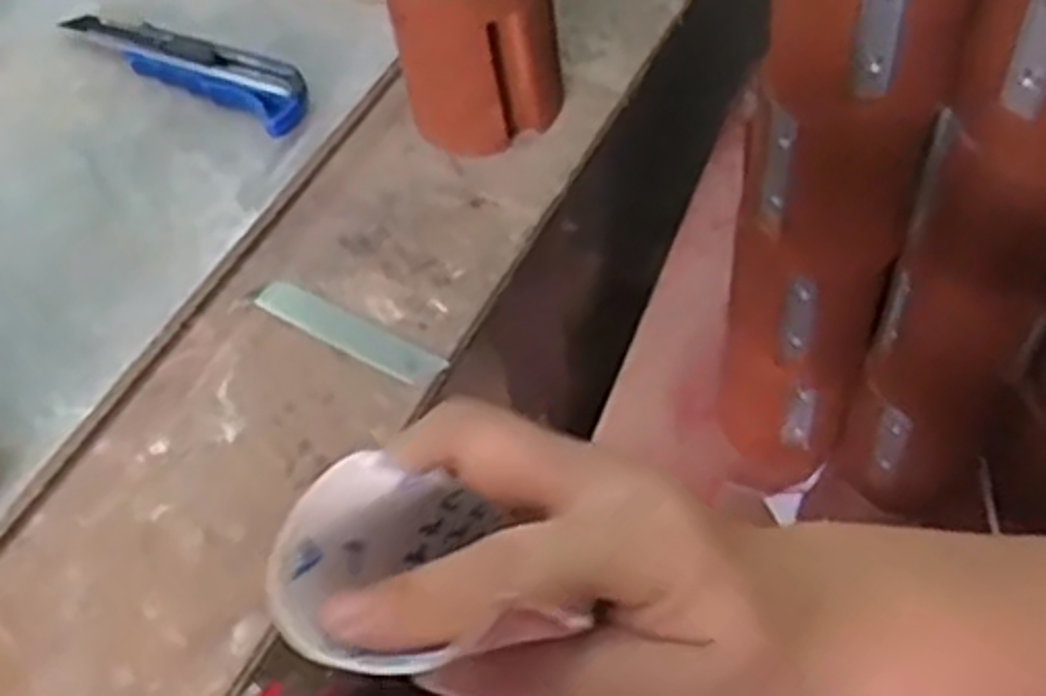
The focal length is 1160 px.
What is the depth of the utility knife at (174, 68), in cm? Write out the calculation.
Edges: (73, 16), (300, 123)
Physical size across the view: about 13.1 cm
Size in the image = sqrt((300 - 73)^2 + (123 - 16)^2) = 251 px
Depth = focal length * physical size / size in the image = 1160 * 13.1 / 251 = 60.5 cm
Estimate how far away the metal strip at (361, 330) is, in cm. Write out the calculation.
Edges: (262, 289), (437, 377)
Physical size across the view: about 8.8 cm
Size in the image = sqrt((437 - 262)^2 + (377 - 289)^2) = 196 px
Depth = focal length * physical size / size in the image = 1160 * 8.8 / 196 = 52.1 cm
